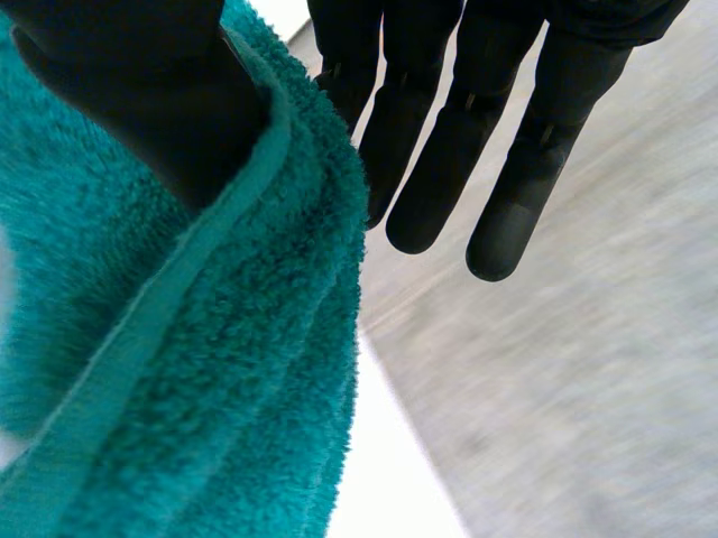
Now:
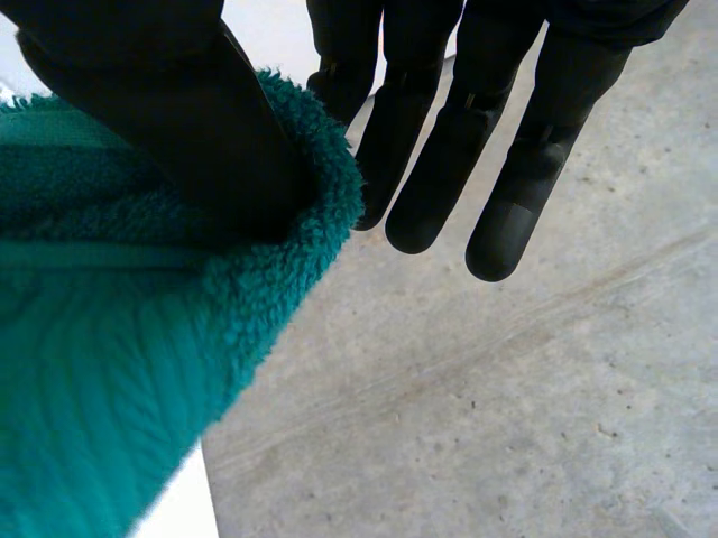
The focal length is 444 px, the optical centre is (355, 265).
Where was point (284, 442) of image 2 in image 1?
[436, 285]
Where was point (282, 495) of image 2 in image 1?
[447, 339]
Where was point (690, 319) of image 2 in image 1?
out of view
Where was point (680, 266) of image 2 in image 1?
out of view
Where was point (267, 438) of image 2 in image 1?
[416, 287]
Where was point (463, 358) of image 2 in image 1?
[640, 136]
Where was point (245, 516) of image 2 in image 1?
[412, 366]
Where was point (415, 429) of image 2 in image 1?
[593, 234]
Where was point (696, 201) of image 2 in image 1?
out of view
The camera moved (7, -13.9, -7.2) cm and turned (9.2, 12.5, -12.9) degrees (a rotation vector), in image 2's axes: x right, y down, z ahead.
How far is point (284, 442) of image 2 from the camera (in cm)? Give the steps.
In image 1: (436, 285)
Lens distortion: small
Corrected for the turn = (436, 285) rotated by (-9.2, -12.5, 12.9) degrees = (325, 363)
Parallax in y = 363 - 442 = -79 px
Pixels from centre = 363 - 265 = 98 px
Depth = (focal length · move down - pixels from centre · move ahead) / parallax = (444 · (-13.9) - 98 · (-7.2)) / (-79) = (-6171.6 - (-705.6)) / (-79) = -5466 / (-79) = 69.2 cm
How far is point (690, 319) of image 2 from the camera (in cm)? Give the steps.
In image 1: out of view, so can't triangulate
Estimated depth ≈ 61.2 cm
